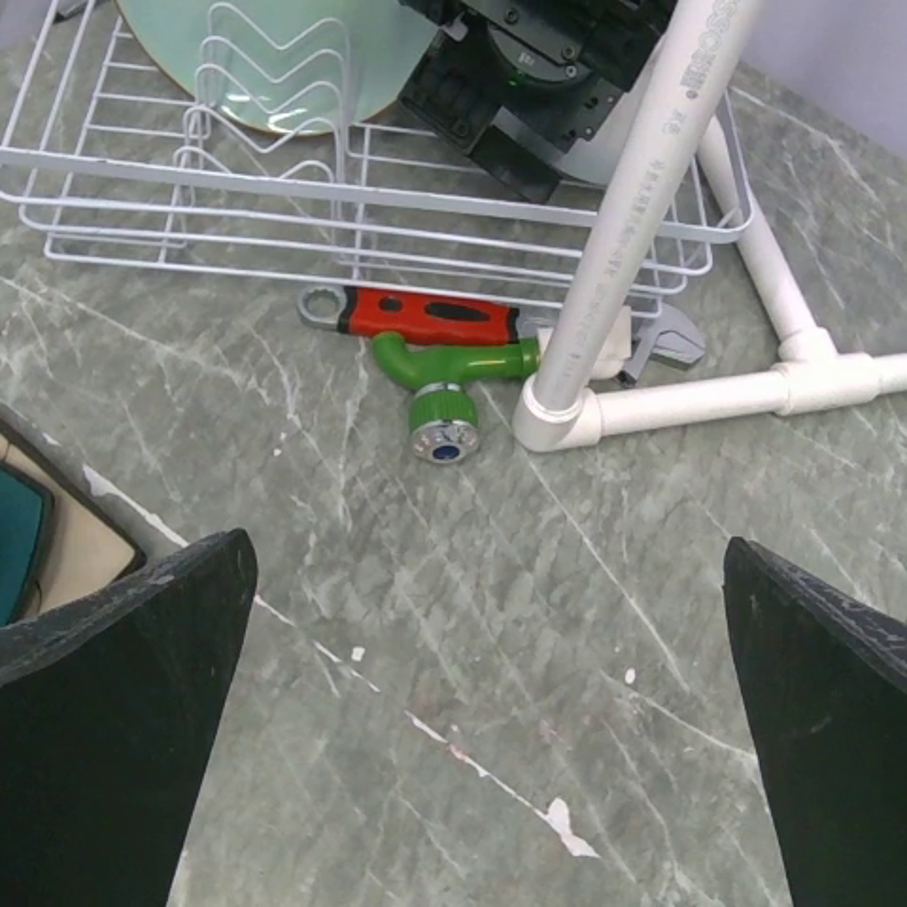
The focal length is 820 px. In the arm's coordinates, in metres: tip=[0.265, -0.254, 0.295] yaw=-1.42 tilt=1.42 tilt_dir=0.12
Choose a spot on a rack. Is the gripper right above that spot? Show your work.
Rack: pixel (206, 225)
Spot straight below the gripper: (402, 788)
Error right in the image ≈ -0.150 m
Error up in the image ≈ 0.323 m
Image right, in the arm's axes = (cos(yaw), sin(yaw)) = (cos(-1.42), sin(-1.42)) = (0.150, -0.989)
Image up, in the arm's axes = (-sin(yaw), cos(yaw)) = (0.989, 0.150)
Move = error right × image right + error up × image up = -0.150 × (0.150, -0.989) + 0.323 × (0.989, 0.150) = (0.297, 0.197) m
Target = tip + move = (0.265, -0.254) + (0.297, 0.197) = (0.562, -0.057) m
Length of the move = √(0.297² + 0.197²) = 0.356 m
Lined up (within 0.02 m)? 0.356 ≥ 0.02, so no
